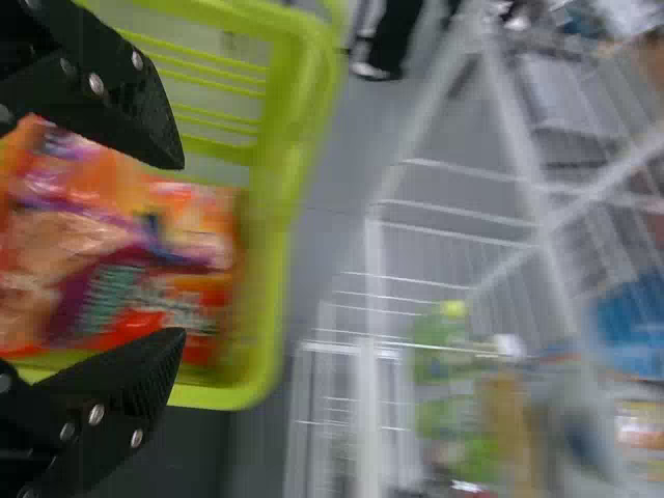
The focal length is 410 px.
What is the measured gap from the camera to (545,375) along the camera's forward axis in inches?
14.78

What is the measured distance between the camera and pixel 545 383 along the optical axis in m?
0.37

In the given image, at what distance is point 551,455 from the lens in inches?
13.40

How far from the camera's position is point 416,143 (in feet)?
1.44

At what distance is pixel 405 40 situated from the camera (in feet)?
5.68

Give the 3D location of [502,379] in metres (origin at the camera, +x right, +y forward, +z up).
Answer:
(0.171, 0.418, -0.137)

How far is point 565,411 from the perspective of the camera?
33.9cm

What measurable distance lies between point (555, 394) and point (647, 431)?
0.07 metres

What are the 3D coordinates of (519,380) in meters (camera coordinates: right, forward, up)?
(0.178, 0.397, -0.131)

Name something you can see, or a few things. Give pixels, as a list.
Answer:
- green basket (279, 196)

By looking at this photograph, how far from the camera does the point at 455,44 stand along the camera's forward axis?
0.34 meters

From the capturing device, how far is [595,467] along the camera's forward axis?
304mm
